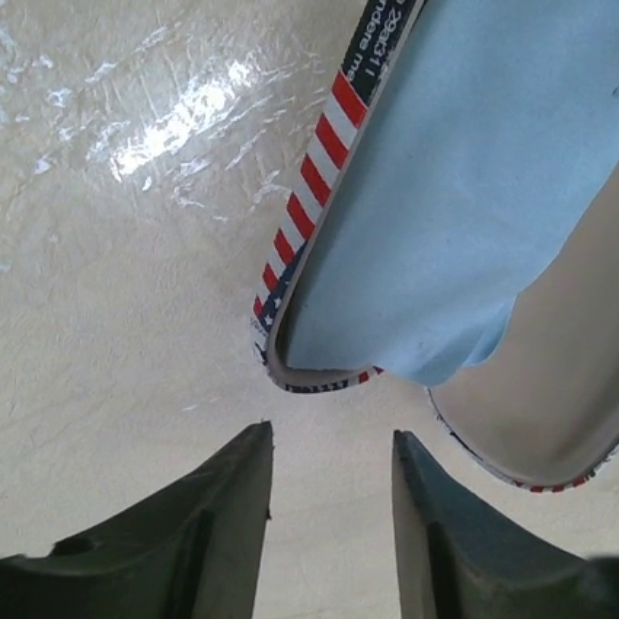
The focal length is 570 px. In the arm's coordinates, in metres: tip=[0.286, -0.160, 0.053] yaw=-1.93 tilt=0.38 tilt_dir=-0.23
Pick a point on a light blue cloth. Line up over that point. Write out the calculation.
Light blue cloth: pixel (517, 96)
Going straight down, the gripper lands at: (338, 363)
Offset right in the picture ≈ 0.042 m
Offset up in the picture ≈ 0.083 m
Picture right, in the arm's axes = (cos(yaw), sin(yaw)) = (cos(-1.93), sin(-1.93)) = (-0.352, -0.936)
Picture up, in the arm's axes = (-sin(yaw), cos(yaw)) = (0.936, -0.352)
Move = offset right · picture right + offset up · picture up = 0.042 · (-0.352, -0.936) + 0.083 · (0.936, -0.352) = (0.063, -0.069) m
Goal = tip + move = (0.286, -0.160) + (0.063, -0.069) = (0.349, -0.229) m
Length of the move = √(0.063² + (-0.069)²) = 0.093 m
Already lined up (within 0.02 m)? 0.093 ≥ 0.02, so no
